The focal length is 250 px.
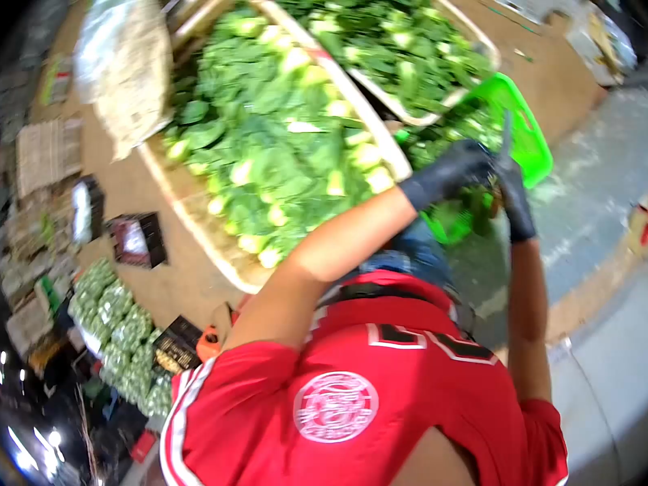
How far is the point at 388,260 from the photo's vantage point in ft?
1.396

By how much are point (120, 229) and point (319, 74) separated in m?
2.022

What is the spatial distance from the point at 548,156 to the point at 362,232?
3.472ft

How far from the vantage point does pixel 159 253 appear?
64.30 inches

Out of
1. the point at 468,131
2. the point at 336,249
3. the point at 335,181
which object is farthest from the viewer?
the point at 468,131

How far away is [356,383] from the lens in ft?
0.530

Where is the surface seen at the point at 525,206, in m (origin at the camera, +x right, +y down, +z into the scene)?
(0.327, -0.060, 0.305)

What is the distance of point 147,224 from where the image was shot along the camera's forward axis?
1482mm

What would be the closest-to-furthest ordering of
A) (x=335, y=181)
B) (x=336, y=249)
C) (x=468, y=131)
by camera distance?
(x=336, y=249), (x=335, y=181), (x=468, y=131)

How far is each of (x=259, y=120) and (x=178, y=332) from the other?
2.022 meters

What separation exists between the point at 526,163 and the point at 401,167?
0.853 metres

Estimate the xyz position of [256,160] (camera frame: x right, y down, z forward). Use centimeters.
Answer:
(-15.3, -18.6, 52.9)

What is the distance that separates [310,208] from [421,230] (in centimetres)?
36.5

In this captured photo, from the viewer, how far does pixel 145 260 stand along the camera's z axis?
5.173ft

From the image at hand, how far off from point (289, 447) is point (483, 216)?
0.409 m

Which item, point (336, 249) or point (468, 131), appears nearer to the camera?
point (336, 249)

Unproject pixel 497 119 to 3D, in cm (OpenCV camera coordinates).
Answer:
(84.5, -61.5, 89.6)

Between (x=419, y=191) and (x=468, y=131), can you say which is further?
(x=468, y=131)

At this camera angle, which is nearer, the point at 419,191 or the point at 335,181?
the point at 419,191

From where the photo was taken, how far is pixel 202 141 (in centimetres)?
53.9

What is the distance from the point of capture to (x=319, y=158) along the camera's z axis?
50.9 centimetres

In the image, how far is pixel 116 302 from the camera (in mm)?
1841

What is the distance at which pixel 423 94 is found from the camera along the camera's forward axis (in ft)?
2.057
